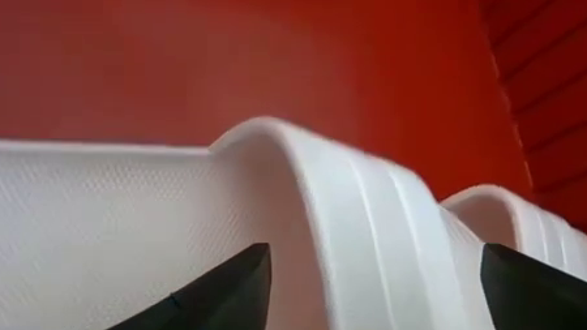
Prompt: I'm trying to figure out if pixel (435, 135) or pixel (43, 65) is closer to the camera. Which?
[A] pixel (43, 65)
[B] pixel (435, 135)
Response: A

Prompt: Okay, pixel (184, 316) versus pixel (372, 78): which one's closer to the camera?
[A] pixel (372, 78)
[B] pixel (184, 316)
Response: B

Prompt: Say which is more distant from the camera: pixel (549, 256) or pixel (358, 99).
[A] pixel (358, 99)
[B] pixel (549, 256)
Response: A

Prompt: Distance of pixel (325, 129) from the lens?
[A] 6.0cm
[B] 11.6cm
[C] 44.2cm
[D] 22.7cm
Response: D

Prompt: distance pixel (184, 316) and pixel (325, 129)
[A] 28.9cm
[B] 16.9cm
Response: B

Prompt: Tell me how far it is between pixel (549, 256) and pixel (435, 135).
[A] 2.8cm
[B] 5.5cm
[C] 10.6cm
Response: C

